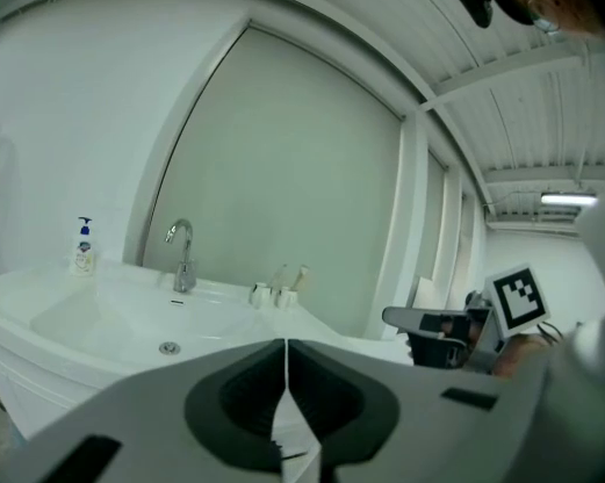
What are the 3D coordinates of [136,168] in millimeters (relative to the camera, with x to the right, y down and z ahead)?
(-619, -291, 478)

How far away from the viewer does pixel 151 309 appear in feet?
1.406

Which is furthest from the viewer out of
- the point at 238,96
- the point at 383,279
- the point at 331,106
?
the point at 383,279

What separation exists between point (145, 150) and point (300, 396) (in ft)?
2.803

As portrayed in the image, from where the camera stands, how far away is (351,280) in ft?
3.901

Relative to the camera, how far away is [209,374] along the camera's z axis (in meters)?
0.054

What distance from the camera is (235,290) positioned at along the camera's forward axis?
675mm

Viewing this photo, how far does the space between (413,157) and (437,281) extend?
4.738 feet

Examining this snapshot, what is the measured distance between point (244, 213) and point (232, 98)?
66.5 centimetres

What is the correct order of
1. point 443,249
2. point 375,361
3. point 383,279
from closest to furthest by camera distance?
point 375,361 → point 383,279 → point 443,249

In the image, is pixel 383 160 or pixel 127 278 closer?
pixel 127 278

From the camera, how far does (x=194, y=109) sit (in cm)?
69.3

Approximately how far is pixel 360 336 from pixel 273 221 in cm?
113.7

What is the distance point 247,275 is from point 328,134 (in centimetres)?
102.1

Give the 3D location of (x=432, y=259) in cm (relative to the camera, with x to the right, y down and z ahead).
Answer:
(153.9, 19.0, 182.6)

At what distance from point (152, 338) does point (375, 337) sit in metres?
1.411

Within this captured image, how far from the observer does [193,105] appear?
2.251 feet

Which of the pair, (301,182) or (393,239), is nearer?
(301,182)

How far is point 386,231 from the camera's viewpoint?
4.448ft

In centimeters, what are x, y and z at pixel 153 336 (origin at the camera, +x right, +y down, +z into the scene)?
(-47.4, 30.0, 40.1)

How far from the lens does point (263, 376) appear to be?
2.83 inches

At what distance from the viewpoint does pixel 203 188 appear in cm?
74.4

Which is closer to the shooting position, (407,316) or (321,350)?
(321,350)
